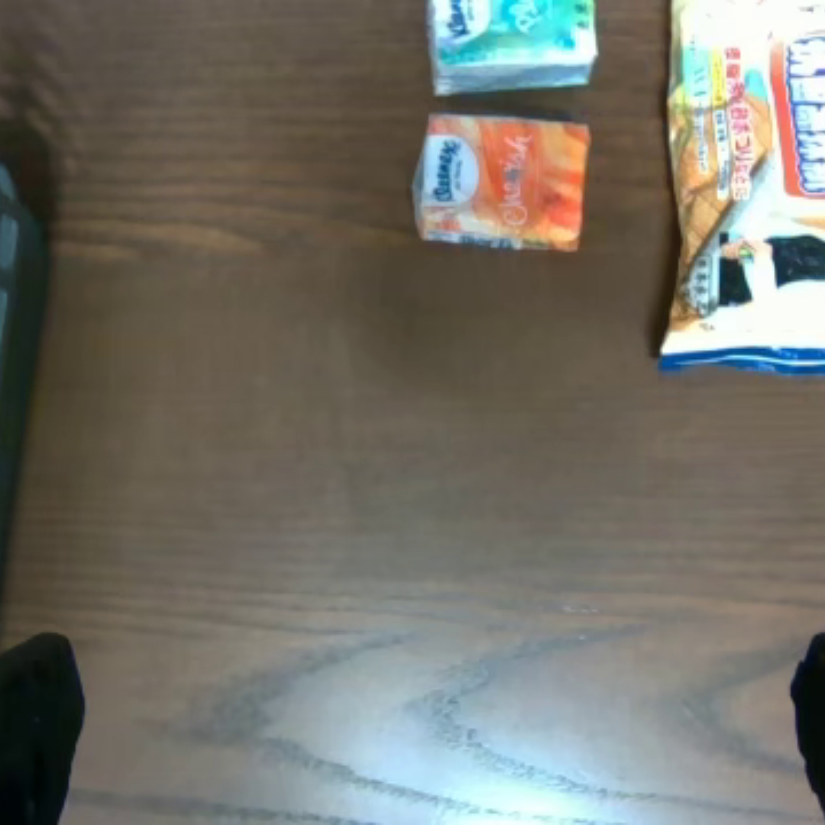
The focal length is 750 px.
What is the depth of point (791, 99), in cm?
31.9
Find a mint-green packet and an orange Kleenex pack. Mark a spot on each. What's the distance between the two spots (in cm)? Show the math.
Mint-green packet: pixel (507, 44), depth ≈ 32.9 cm
Orange Kleenex pack: pixel (503, 163), depth ≈ 32.5 cm
Offset across the image ≈ 5.5 cm
Depth offset = 32.9 - 32.5 = 0.4 cm
Total distance = √(offset across the image² + depth offset²) = √(5.5² + 0.4²) = 5.5 cm
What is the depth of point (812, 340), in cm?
30.7
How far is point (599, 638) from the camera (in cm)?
32.7
